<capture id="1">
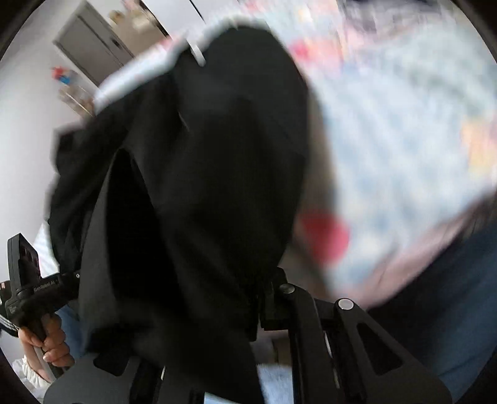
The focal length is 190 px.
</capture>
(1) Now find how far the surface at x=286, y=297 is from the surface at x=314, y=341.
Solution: Roughly 1.1 in.
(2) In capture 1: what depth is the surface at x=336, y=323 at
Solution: Roughly 2.5 in.
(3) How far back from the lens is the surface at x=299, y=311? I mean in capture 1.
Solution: Roughly 2.6 in.
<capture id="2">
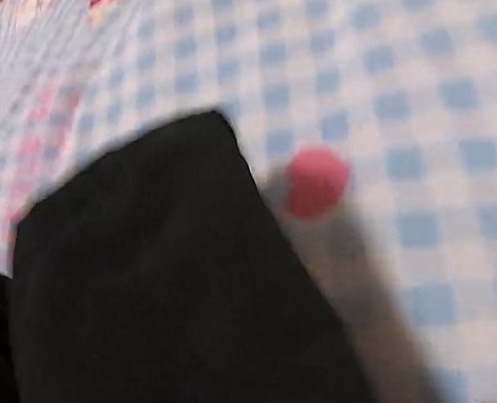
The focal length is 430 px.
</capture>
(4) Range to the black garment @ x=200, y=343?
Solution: Roughly 4.6 in.
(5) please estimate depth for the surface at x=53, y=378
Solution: Roughly 4.9 in.
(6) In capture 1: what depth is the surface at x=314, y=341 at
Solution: Roughly 1.9 in.
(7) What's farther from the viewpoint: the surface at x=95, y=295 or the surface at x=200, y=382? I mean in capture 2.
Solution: The surface at x=95, y=295.
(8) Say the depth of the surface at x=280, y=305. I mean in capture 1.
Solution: Roughly 3.0 in.
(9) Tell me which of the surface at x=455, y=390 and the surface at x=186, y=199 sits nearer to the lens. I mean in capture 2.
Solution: The surface at x=455, y=390.
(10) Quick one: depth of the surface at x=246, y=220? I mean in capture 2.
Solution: Roughly 5.3 in.
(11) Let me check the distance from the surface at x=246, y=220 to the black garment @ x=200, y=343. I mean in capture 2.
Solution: Roughly 1.6 in.
